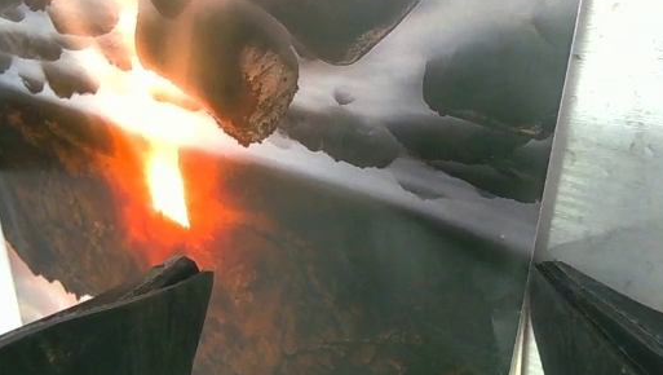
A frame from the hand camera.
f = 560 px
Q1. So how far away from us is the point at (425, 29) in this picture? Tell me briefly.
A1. The depth of the point at (425, 29) is 14.3 centimeters.

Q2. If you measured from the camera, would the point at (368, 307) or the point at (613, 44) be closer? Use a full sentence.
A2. For the point at (368, 307) versus the point at (613, 44), closer to the camera is the point at (613, 44).

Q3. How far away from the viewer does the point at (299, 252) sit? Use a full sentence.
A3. In camera coordinates, the point at (299, 252) has a depth of 19.6 centimeters.

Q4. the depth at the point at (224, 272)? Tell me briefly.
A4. The point at (224, 272) sits 22.5 centimeters from the camera.

